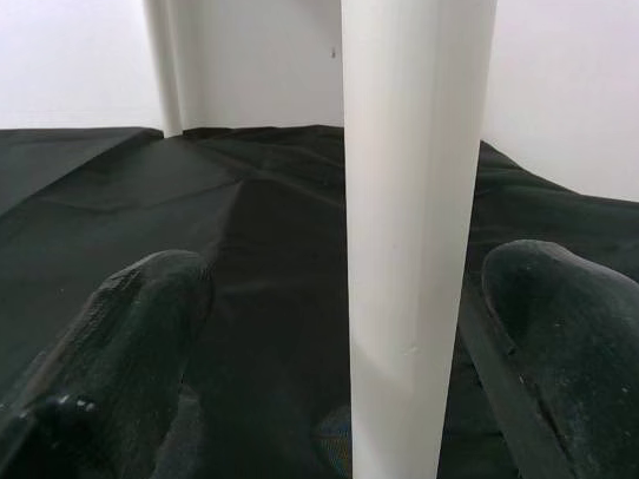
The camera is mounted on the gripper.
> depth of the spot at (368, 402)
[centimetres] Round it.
About 12 cm.
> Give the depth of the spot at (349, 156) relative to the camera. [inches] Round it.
About 4 in.
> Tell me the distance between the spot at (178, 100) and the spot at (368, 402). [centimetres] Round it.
About 55 cm.
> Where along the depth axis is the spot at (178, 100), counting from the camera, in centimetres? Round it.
About 59 cm.
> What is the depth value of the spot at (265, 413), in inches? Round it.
About 7 in.
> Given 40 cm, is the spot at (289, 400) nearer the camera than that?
Yep.
